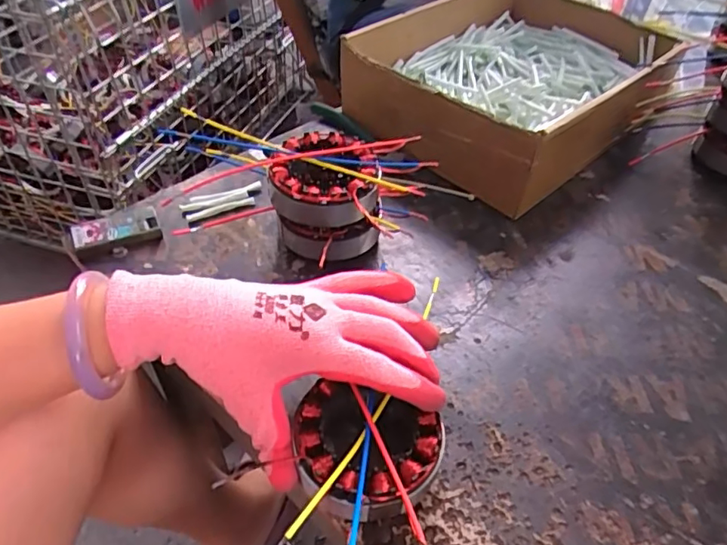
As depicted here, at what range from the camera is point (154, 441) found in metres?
0.44

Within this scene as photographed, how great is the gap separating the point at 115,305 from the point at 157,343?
0.03 m

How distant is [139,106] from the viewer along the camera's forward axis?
113.1 cm

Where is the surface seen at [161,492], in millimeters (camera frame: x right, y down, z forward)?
(-168, 184, 467)

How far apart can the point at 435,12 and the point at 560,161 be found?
25.0 centimetres

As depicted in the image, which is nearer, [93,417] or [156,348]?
[156,348]

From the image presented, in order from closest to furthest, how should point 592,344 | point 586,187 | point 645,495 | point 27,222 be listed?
point 645,495
point 592,344
point 586,187
point 27,222

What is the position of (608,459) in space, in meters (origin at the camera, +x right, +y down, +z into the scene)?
(0.156, 0.119, 0.346)

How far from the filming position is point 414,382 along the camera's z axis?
30.7 cm

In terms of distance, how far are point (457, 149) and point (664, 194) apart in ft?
0.75

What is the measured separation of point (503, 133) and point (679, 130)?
0.965 feet

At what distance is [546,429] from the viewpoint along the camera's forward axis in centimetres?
36.1

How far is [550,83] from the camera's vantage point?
1.985ft

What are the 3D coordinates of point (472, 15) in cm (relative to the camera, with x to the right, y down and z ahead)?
(13.3, -31.2, 66.6)

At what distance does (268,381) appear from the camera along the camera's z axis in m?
0.30

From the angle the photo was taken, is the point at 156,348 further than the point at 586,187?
No

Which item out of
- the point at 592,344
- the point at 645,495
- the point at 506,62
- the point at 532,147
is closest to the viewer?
the point at 645,495

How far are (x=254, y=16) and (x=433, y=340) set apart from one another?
1176mm

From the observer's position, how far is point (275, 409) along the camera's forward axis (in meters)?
0.31

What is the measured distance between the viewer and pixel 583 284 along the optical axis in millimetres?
459

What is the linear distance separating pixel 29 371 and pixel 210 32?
1.20 m

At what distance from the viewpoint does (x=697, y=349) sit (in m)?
0.41

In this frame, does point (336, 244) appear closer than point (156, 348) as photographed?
No
